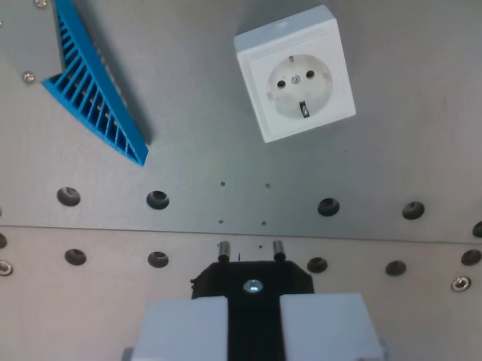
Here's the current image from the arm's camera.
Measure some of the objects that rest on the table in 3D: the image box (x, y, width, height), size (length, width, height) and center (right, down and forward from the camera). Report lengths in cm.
white power socket: [234, 6, 122, 136]; [6.2, 6.0, 5.1]; [3.4, -7.0, 29.9] cm

